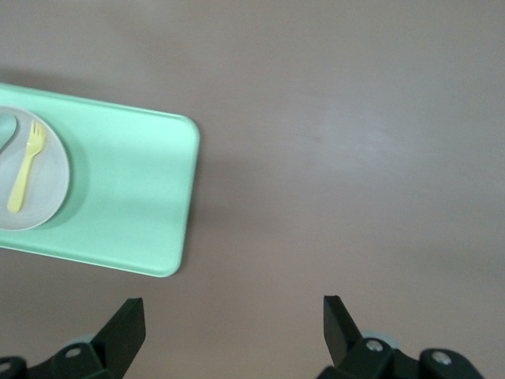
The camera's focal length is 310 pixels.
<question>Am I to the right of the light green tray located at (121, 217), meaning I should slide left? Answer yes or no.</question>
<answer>Yes</answer>
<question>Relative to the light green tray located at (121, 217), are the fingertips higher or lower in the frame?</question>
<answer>Lower</answer>
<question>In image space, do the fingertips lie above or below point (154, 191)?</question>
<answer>Below</answer>
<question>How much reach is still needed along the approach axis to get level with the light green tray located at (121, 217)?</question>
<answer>Roughly 33.5 centimeters</answer>
